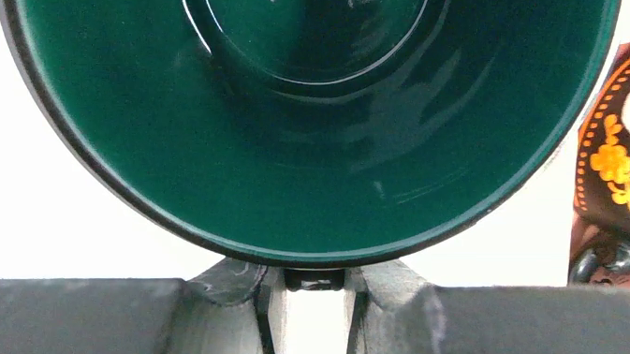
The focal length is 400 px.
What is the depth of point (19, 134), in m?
0.14
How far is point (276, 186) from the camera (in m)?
0.10
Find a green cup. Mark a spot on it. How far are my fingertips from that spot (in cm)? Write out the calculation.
Where the fingertips would meet: pixel (315, 211), depth ~ 14.9 cm
Green cup: pixel (312, 88), depth ~ 13.5 cm
Forward = object depth - fingertip depth = 13.5 - 14.9 = -1.4 cm
Right of the fingertips ~ -0.1 cm
Down from the fingertips ~ -4.3 cm
Straight-line distance = sqrt(forward**2 + right**2 + down**2) = sqrt((-1.4)**2 + (-0.1)**2 + (-4.3)**2) = 4.5 cm
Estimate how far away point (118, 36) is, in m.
0.09
